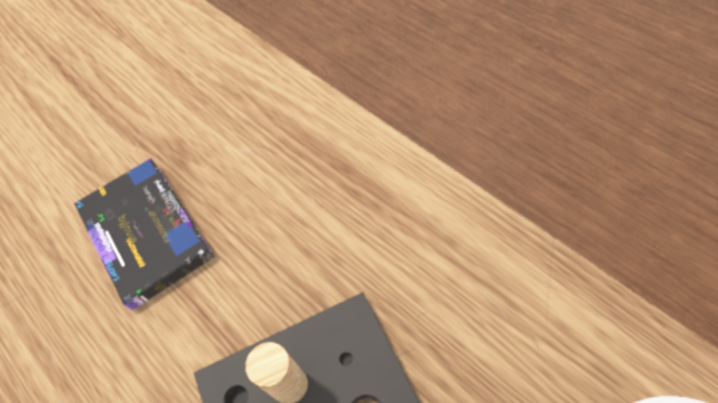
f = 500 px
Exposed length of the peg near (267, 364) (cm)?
4.4

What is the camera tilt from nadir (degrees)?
32

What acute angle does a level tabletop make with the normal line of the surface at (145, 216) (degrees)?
90

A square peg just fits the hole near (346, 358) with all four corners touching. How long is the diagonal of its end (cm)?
0.7

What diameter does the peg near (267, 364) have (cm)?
1.9

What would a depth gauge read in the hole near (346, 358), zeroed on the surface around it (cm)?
0.4

